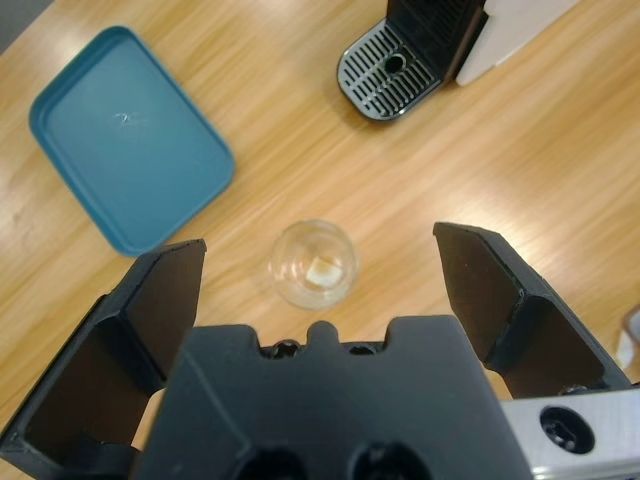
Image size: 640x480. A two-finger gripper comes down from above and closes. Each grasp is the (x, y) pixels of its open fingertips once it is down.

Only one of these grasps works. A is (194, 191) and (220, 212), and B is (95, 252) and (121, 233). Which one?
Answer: A

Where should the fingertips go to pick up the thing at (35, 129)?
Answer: [[172, 100], [191, 83]]

